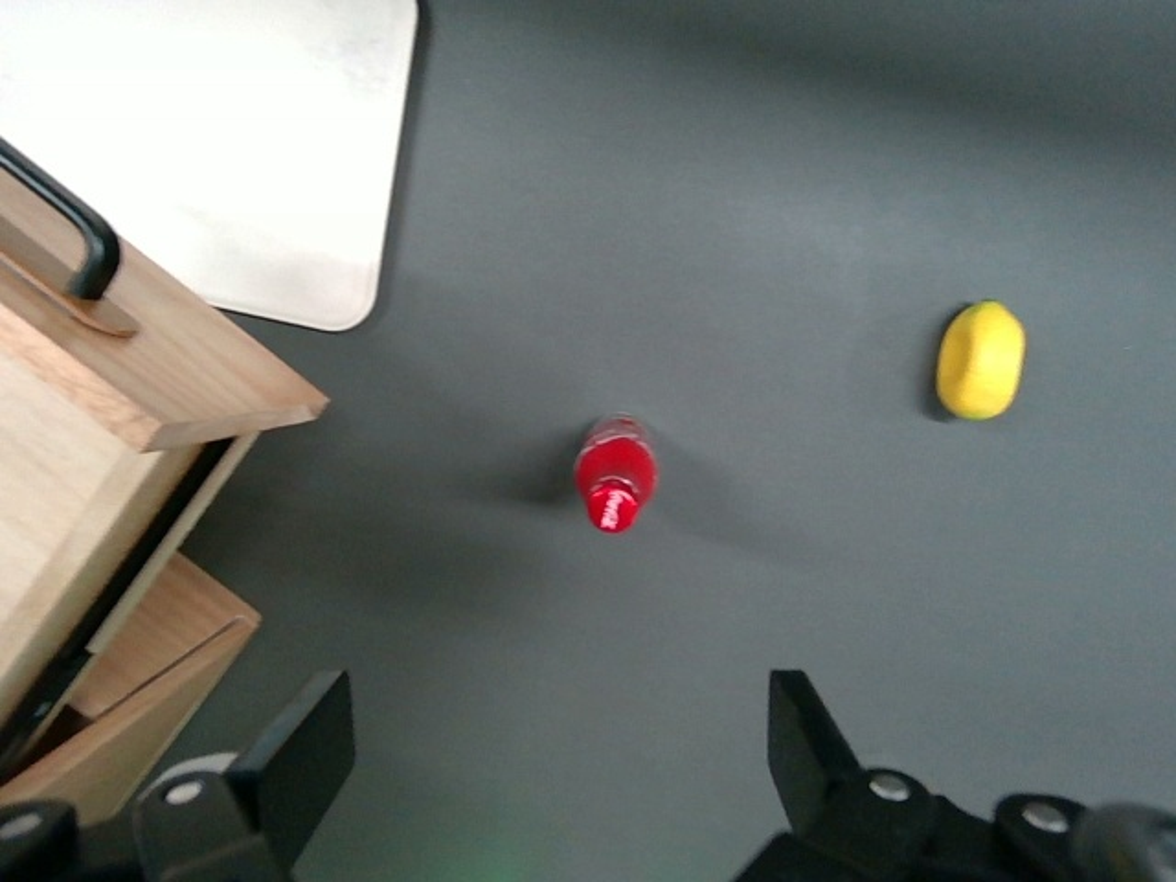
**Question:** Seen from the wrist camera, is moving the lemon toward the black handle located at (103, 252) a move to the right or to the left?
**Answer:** Left.

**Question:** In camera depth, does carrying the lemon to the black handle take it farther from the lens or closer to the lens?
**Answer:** Closer.

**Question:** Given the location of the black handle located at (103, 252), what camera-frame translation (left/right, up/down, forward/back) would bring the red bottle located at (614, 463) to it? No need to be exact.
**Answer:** Left by 22 cm, up by 9 cm, back by 13 cm.

